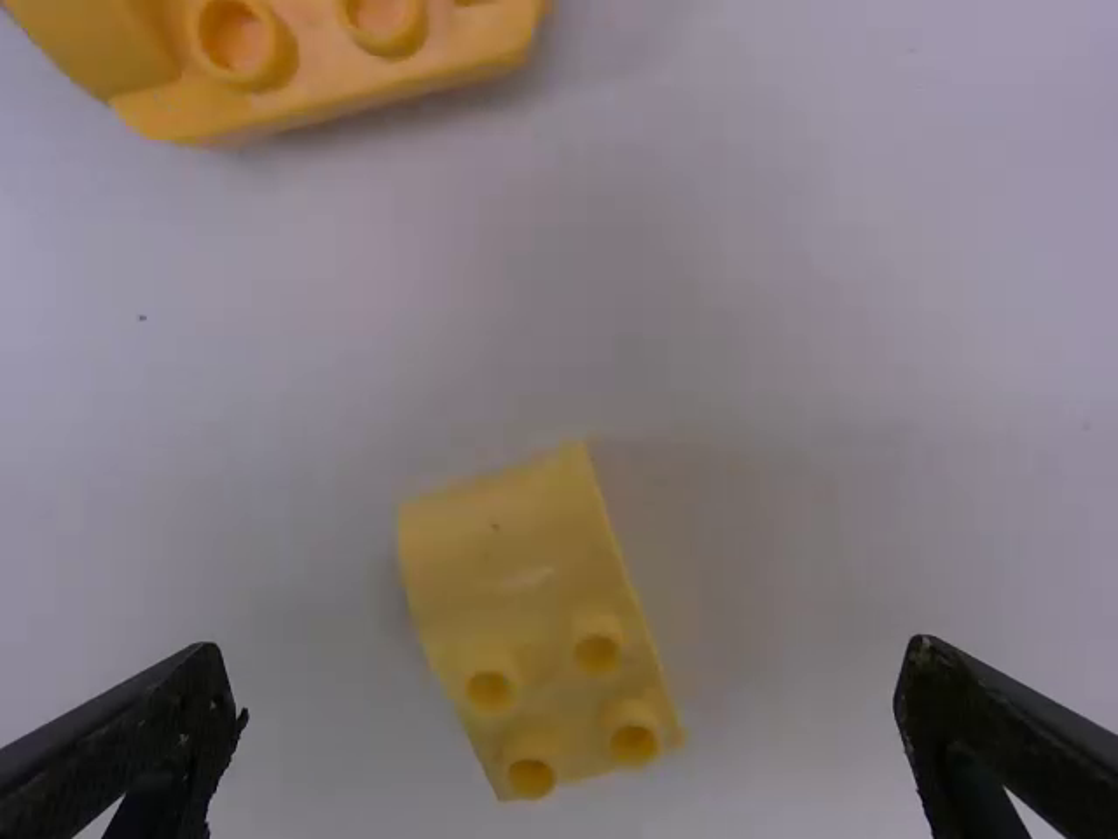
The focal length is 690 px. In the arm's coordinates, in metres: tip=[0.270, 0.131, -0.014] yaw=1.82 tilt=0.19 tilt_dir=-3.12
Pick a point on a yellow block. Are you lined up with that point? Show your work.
Yellow block: at (542, 630)
Where the gripper would land: (565, 670)
Gap right in the image: about -0.003 m
Gap up in the image: about 0.006 m
Image right, in the arm's axes = (cos(yaw), sin(yaw)) = (cos(1.82), sin(1.82)) = (-0.247, 0.969)
Image up, in the arm's axes = (-sin(yaw), cos(yaw)) = (-0.969, -0.247)
Move = gap right * image right + gap up * image up = -0.003 * (-0.247, 0.969) + 0.006 * (-0.969, -0.247) = (-0.005, -0.004) m
Goal = tip + move = (0.270, 0.131) + (-0.005, -0.004) = (0.265, 0.127) m
Distance to move = sqrt((-0.005)^2 + (-0.004)^2) = 0.006 m
Lined up (within 0.02 m)? 0.006 < 0.02, so yes
